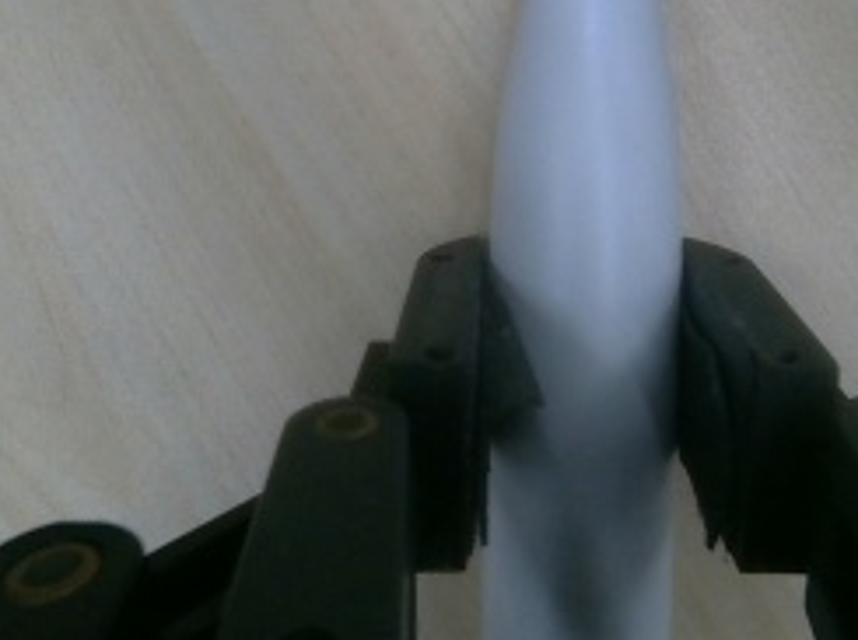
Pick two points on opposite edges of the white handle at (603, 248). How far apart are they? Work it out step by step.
Physical size ~ 2.2 cm
Edge pixels: (491, 246), (680, 250)
Size in the image = sqrt((680 - 491)**2 + (250 - 246)**2) = 189 px
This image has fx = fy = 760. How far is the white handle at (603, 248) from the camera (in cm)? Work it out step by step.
Depth = focal length * physical size / size in the image = 760 * 2.2 / 189 = 8.8 cm
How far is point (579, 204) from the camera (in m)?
0.084
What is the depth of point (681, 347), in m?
0.089
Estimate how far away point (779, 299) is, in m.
0.083
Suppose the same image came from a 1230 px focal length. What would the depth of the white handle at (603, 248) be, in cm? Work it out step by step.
Depth = focal length * physical size / size in the image = 1230 * 2.2 / 189 = 14.3 cm
